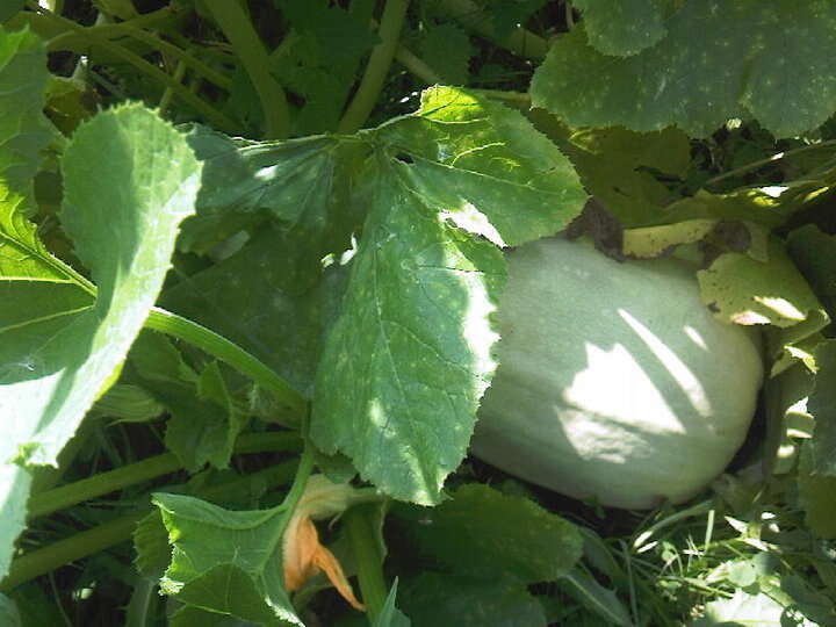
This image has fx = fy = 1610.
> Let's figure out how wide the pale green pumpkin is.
21 cm
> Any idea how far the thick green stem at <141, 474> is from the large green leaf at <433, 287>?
30 cm
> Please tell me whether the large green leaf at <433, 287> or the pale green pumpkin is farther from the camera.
the pale green pumpkin
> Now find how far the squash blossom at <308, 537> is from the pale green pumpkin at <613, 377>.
28 cm
